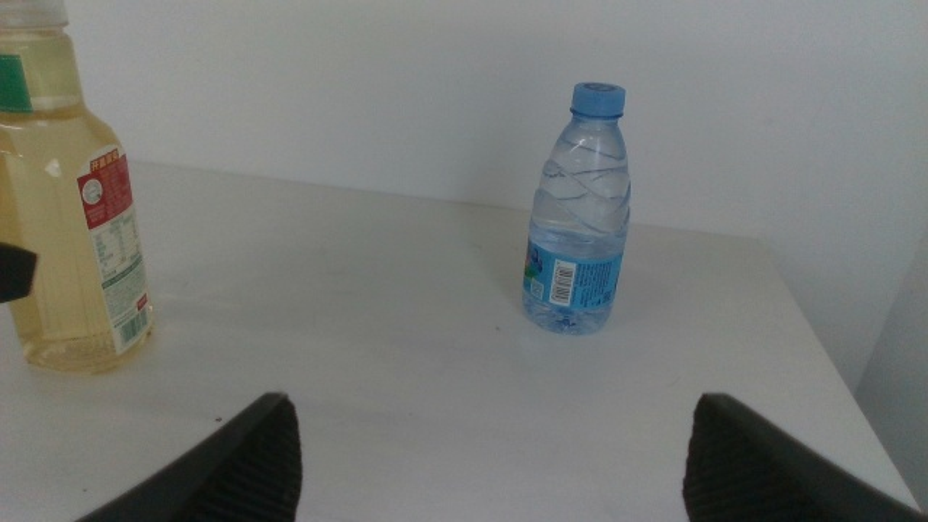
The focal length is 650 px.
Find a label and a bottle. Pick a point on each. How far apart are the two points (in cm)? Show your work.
Label: at (569, 282), depth: about 44.0 cm
Bottle: at (577, 226), depth: about 42.3 cm
Gap across the image: about 3.6 cm
Depth gap = 44.0 - 42.3 = 1.7 cm
Distance = sqrt(gap across the image^2 + depth gap^2) = sqrt(3.6^2 + 1.7^2) = 4.0 cm
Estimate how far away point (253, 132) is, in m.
0.659
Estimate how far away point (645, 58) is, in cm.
57.4
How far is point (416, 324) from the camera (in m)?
0.463
